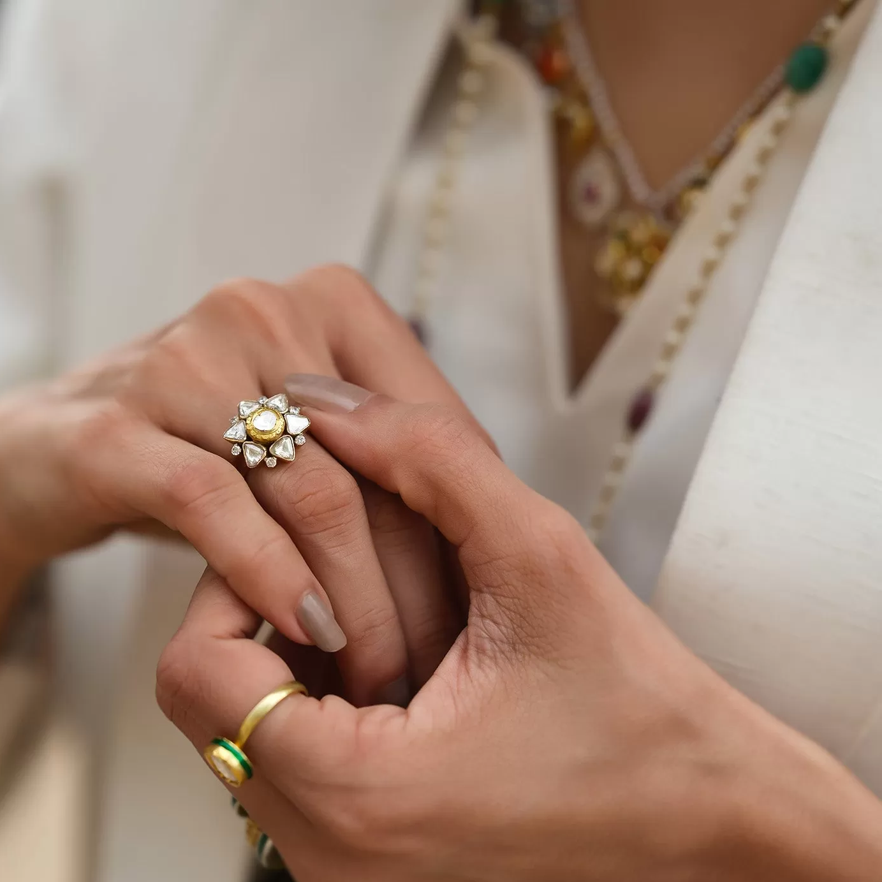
Input: Compute the depth of the gold jewelry at 234,749 in camera coordinates. [cm] No need to be exact.
Output: 25cm
Input: Straight-line distance, the gold jewelry at 234,749 to the flower-shaped ring at 267,431? [cm] No need to be exact.
Output: 6cm
Input: Between the flower-shaped ring at 267,431 and point 301,127, how much farther out is the latter? [cm] No need to be exact.
Output: 11cm
Input: Calculate the distance from point 310,520 to point 634,547. [cm] No need to be exact.
Output: 9cm
Input: Ranking point 634,547 and point 310,520 by distance from the camera, which comes out farther?
Output: point 634,547
Input: What's the camera's distance to point 281,453? [cm] No need to be exact.
Output: 27cm
Input: Work out how far point 281,453 is from point 301,127. [cm] No need to be exact.
Output: 15cm
